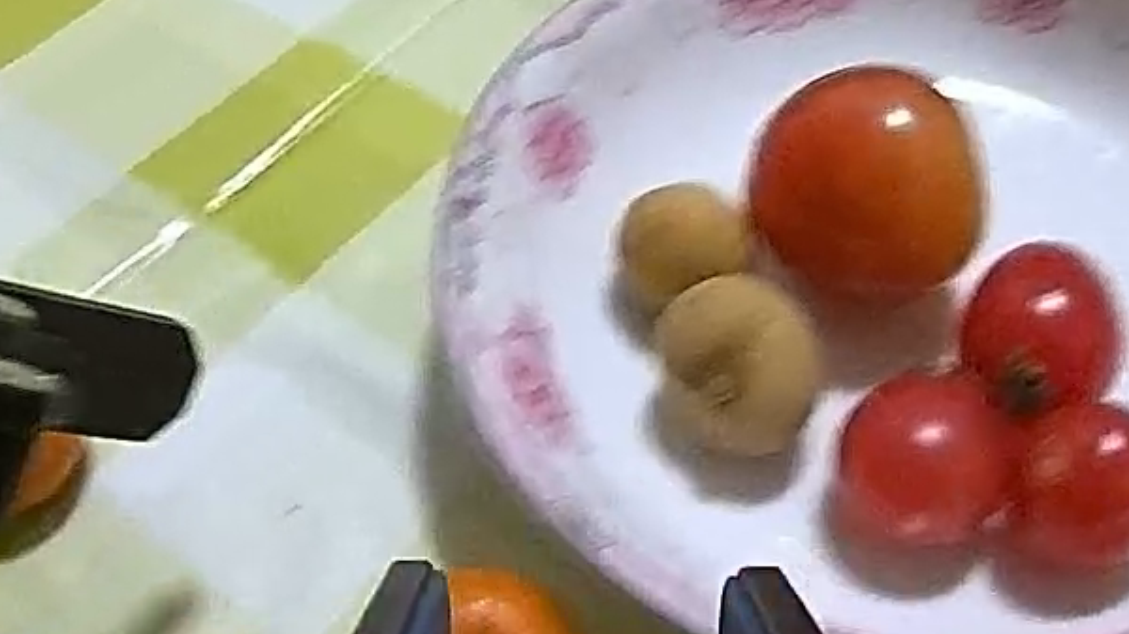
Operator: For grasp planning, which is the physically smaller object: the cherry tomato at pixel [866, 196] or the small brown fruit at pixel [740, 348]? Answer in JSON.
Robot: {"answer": "small brown fruit"}
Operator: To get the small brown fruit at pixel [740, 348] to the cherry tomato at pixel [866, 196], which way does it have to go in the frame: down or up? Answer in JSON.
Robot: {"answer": "up"}
